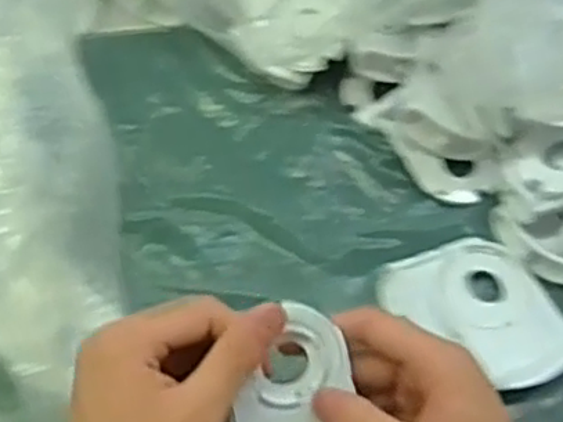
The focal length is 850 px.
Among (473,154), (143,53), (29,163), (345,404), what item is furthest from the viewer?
(143,53)

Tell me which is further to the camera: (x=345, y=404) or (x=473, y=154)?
(x=473, y=154)

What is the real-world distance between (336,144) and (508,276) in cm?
13.0

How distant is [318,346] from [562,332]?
155mm

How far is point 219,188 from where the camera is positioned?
50.4cm

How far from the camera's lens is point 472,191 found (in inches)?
19.99

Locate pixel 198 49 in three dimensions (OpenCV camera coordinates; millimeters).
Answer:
(-55, -107, 561)

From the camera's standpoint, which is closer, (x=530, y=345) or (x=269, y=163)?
(x=530, y=345)

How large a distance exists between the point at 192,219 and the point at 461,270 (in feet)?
0.515

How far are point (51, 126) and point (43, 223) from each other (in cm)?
5.2

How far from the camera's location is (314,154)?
1.696 ft

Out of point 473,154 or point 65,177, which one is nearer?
point 65,177

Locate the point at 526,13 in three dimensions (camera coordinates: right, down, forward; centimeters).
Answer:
(13.5, -10.9, 46.1)

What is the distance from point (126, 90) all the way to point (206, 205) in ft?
0.313

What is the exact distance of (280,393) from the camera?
0.384 metres

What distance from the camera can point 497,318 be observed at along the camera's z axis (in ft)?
1.531

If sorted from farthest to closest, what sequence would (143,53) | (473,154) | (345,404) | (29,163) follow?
(143,53), (473,154), (29,163), (345,404)

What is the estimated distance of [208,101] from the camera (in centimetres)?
53.8

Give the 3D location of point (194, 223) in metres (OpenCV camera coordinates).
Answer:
(-0.050, 0.007, 0.495)

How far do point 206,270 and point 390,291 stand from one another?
10.5 centimetres

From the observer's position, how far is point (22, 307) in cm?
44.1

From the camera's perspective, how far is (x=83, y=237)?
1.505 feet

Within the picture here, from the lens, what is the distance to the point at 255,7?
1.755ft
